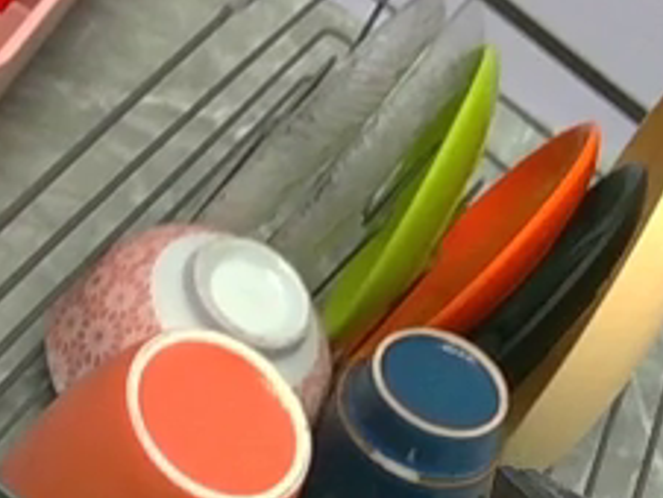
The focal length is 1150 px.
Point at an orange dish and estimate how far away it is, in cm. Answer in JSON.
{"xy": [538, 212], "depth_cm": 42.5}
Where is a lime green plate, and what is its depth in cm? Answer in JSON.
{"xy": [420, 212], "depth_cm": 43.2}
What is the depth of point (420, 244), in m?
0.440
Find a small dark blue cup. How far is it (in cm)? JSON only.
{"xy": [406, 443], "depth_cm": 39.0}
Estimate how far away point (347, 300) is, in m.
0.444
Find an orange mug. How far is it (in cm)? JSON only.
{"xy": [165, 461], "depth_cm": 29.8}
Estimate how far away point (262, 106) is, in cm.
62.4
